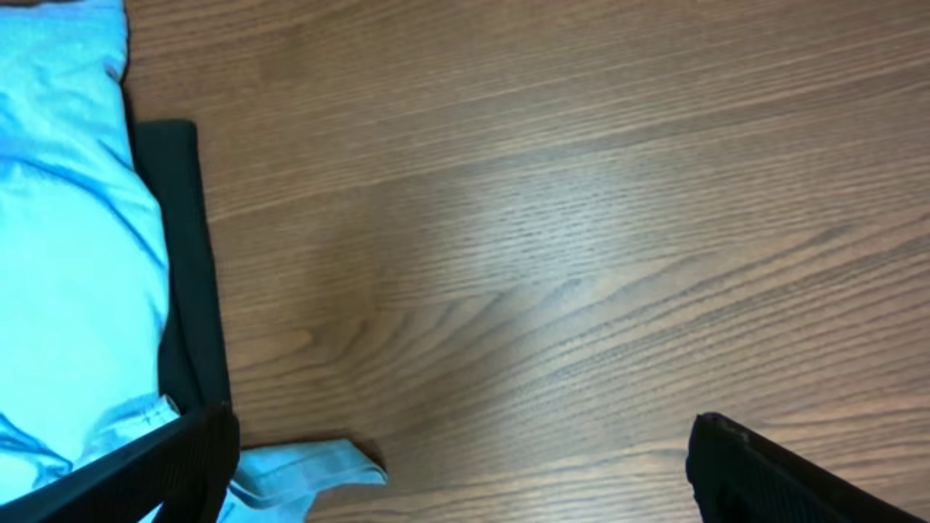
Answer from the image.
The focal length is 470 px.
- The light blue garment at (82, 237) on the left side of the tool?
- Yes.
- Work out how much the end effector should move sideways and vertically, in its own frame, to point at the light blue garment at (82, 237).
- Left 24.9 centimeters, down 4.7 centimeters.
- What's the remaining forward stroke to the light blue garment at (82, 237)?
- 20.8 centimeters.
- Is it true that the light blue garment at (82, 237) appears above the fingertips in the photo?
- Yes.
